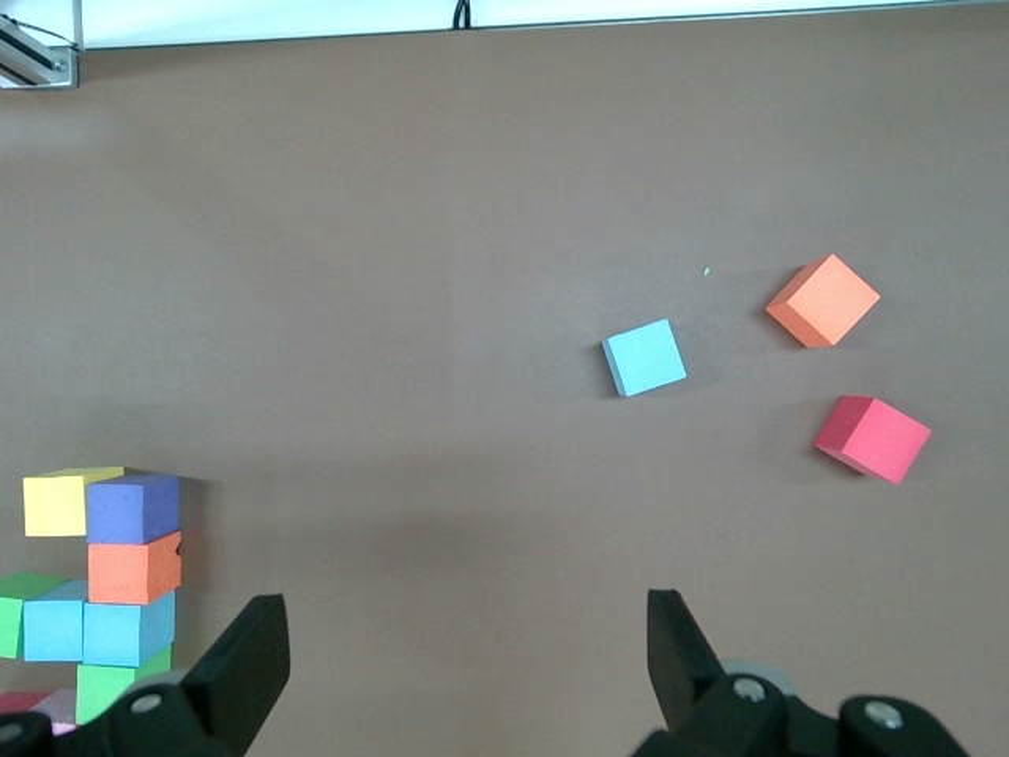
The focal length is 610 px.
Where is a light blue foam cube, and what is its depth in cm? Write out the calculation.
Position in the image: (642, 355)
Edge pixels: (610, 370), (676, 348)
Size in pixels = √((676 - 610)² + (370 - 348)²) = 70 px
Physical size ≈ 6.4 cm
Distance = focal length × physical size / size in pixels = 610 × 6.4 / 70 = 55.8 cm
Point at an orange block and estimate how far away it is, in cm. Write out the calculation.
Position in the image: (825, 300)
Edge pixels: (793, 335), (852, 270)
Size in pixels = √((852 - 793)² + (335 - 270)²) = 88 px
Physical size ≈ 7.9 cm
Distance = focal length × physical size / size in pixels = 610 × 7.9 / 88 = 54.8 cm
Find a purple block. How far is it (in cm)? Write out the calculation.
Position in the image: (131, 508)
Edge pixels: (133, 475), (133, 543)
Size in pixels = 543 - 475 = 68 px
Physical size ≈ 6.7 cm
Distance = focal length × physical size / size in pixels = 610 × 6.7 / 68 = 60.1 cm
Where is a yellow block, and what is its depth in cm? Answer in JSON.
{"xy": [54, 495], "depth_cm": 60.5}
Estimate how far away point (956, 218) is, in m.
0.609
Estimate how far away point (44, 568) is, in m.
0.668
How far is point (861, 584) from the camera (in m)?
0.620
